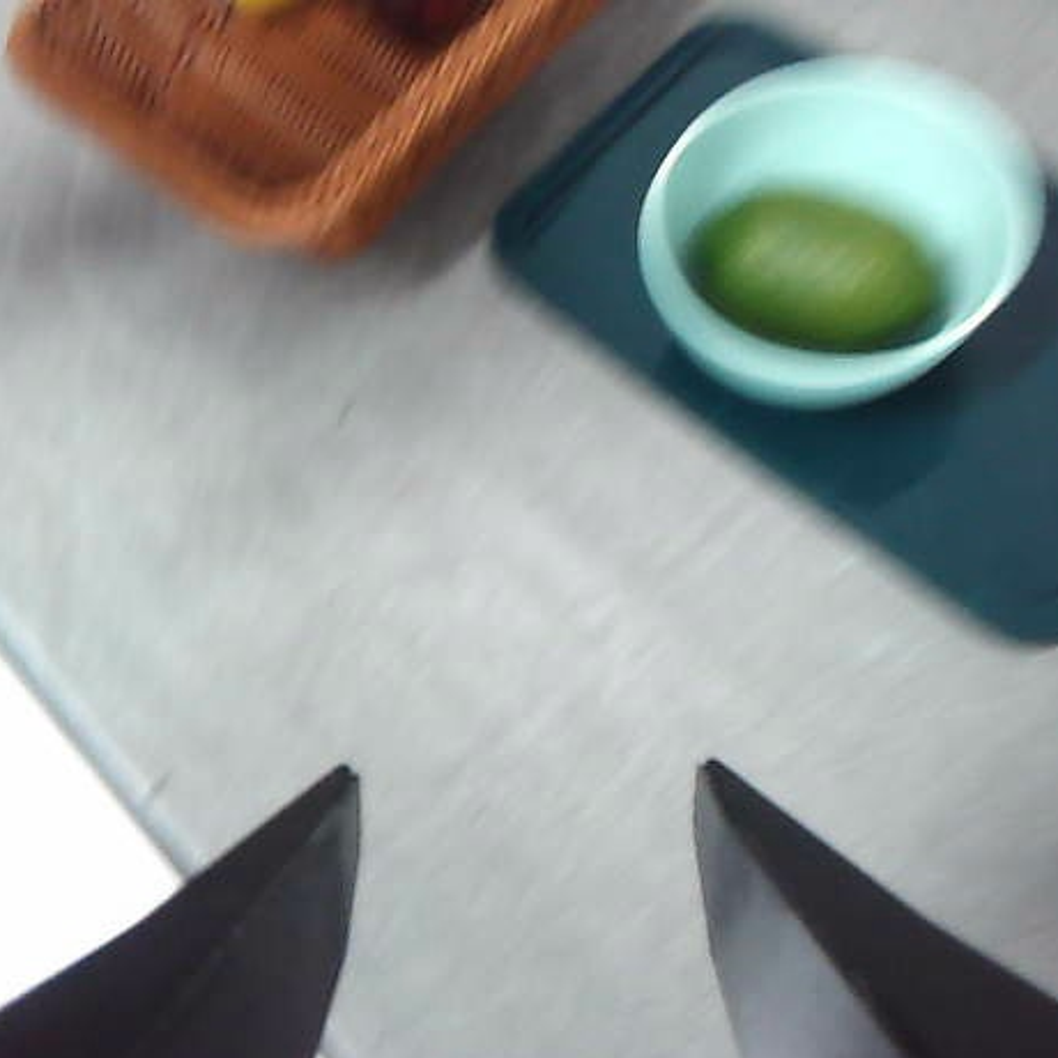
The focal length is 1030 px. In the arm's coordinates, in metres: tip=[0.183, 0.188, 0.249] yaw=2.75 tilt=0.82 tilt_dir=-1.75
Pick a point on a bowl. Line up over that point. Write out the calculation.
Bowl: at (838, 143)
Spot straight below the gripper: (674, 935)
Error right in the image ≈ 0.075 m
Error up in the image ≈ 0.262 m
Image right, in the arm's axes = (cos(yaw), sin(yaw)) = (cos(2.75), sin(2.75)) = (-0.924, 0.382)
Image up, in the arm's axes = (-sin(yaw), cos(yaw)) = (-0.382, -0.924)
Move = error right × image right + error up × image up = 0.075 × (-0.924, 0.382) + 0.262 × (-0.382, -0.924) = (-0.169, -0.213) m
New position = tip + move = (0.183, 0.188) + (-0.169, -0.213) = (0.014, -0.025) m
Distance to move = √((-0.169)² + (-0.213)²) = 0.272 m
Lined up to begin with (within 0.02 m)? 0.272 ≥ 0.02, so no
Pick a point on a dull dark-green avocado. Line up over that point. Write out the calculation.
Dull dark-green avocado: at (819, 270)
Spot straight below the gripper: (674, 935)
Error right in the image ≈ 0.062 m
Error up in the image ≈ 0.203 m
Image right, in the arm's axes = (cos(yaw), sin(yaw)) = (cos(2.75), sin(2.75)) = (-0.924, 0.382)
Image up, in the arm's axes = (-sin(yaw), cos(yaw)) = (-0.382, -0.924)
Move = error right × image right + error up × image up = 0.062 × (-0.924, 0.382) + 0.203 × (-0.382, -0.924) = (-0.135, -0.164) m
New position = tip + move = (0.183, 0.188) + (-0.135, -0.164) = (0.048, 0.024) m
Distance to move = √((-0.135)² + (-0.164)²) = 0.212 m
Lined up to begin with (within 0.02 m)? 0.212 ≥ 0.02, so no
